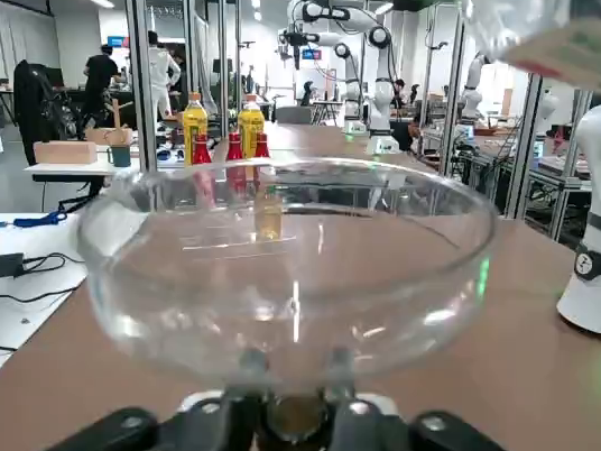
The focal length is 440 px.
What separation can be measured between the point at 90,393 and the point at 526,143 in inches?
53.43

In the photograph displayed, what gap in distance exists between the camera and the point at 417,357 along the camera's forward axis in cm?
12.4

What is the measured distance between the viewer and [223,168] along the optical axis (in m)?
0.23

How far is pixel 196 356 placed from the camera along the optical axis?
4.68 inches

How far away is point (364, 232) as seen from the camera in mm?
214

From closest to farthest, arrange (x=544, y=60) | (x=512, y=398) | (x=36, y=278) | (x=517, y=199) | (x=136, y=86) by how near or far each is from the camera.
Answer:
(x=544, y=60) → (x=512, y=398) → (x=36, y=278) → (x=136, y=86) → (x=517, y=199)

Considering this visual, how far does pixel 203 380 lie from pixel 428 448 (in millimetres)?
62

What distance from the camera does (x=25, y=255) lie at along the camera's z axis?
103.4cm

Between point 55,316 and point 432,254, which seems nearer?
point 432,254

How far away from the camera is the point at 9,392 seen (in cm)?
59.5

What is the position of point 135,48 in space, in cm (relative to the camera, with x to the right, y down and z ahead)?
(-47.4, -50.7, 127.1)

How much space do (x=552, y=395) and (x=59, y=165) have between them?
2.12m

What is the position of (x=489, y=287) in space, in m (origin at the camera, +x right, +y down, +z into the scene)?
(0.409, 0.135, 0.919)

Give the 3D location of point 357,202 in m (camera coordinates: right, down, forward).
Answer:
(0.029, -0.012, 0.220)

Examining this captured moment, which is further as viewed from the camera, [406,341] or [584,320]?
[584,320]

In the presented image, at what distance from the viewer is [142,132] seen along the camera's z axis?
4.306 feet

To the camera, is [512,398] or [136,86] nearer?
[512,398]

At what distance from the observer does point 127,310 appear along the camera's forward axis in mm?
118

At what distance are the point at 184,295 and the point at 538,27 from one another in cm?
24.7

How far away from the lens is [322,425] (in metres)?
0.15

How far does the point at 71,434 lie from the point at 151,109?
1.00 metres

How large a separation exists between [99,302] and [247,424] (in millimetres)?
56

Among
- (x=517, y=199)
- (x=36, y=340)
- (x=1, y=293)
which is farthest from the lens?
(x=517, y=199)
